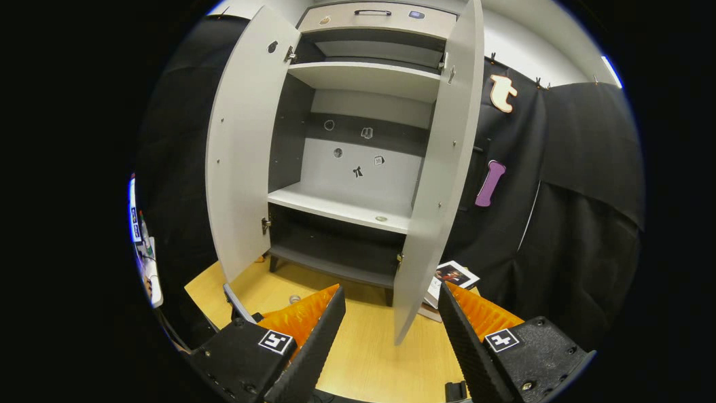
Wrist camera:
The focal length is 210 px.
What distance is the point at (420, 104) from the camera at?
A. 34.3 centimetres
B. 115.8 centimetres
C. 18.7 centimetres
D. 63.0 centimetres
D.
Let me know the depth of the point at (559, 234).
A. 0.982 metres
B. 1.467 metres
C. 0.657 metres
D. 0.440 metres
C.
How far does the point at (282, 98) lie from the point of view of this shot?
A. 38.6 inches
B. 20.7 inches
B.
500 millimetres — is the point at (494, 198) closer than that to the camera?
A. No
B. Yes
A.
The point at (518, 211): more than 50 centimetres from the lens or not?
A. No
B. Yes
B.
